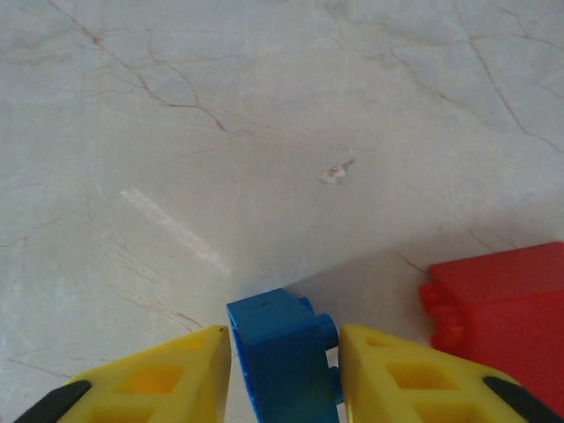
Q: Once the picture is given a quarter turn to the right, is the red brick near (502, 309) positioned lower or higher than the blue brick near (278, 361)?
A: lower
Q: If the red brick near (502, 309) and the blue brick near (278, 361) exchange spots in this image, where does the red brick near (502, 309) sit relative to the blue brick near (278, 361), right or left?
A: left
